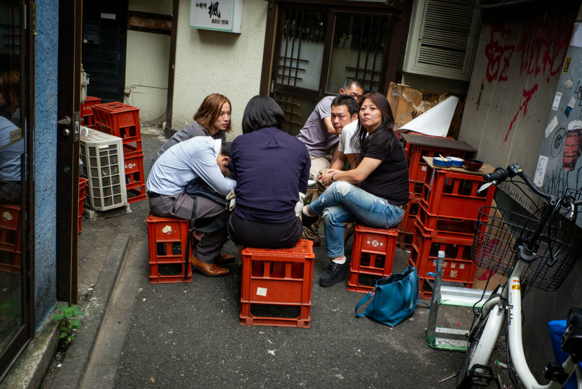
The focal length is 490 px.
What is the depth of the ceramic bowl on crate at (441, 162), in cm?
434.4
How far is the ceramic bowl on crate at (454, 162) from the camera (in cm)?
440.2
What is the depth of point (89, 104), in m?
7.104
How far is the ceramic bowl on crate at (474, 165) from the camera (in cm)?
425.4
